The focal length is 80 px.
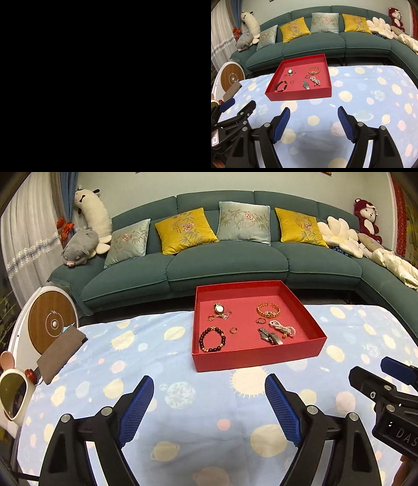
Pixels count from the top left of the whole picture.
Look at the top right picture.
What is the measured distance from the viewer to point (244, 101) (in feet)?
1.06

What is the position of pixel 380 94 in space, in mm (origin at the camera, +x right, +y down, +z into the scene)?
(248, 37, 241)

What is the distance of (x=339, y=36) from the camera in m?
0.84

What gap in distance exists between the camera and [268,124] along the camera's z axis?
0.07 m

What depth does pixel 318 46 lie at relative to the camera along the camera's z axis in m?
0.81

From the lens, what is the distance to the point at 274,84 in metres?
0.34

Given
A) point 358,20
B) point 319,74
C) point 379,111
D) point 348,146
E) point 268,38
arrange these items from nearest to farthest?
point 348,146
point 379,111
point 319,74
point 358,20
point 268,38

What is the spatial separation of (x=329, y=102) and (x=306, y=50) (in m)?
0.72

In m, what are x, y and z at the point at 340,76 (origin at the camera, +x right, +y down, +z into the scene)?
(0.111, -0.032, 0.345)

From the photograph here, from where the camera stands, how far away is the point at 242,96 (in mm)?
356

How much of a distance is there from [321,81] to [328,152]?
25.7 cm

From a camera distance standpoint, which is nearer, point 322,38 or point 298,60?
point 298,60

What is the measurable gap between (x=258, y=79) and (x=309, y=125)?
43.3 cm

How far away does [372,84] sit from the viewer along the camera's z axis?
283 mm

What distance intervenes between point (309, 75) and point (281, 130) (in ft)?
1.05

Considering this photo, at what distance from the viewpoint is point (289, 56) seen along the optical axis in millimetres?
878

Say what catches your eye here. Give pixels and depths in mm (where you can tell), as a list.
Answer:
- dark bead bracelet (280,86)
- shallow red tray (299,95): 274 mm
- gold watch (290,71): 413 mm
- silver watch (306,85): 312 mm
- pearl bracelet (315,80)
- gold bangle (313,70)

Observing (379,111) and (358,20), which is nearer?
(379,111)
